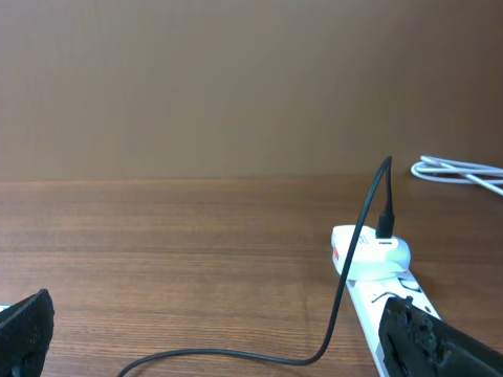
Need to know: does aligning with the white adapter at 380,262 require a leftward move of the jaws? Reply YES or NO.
NO
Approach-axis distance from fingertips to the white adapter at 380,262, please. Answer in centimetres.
roughly 19.5 centimetres
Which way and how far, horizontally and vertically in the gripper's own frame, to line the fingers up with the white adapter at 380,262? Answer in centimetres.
15.5 centimetres right; 12.8 centimetres down
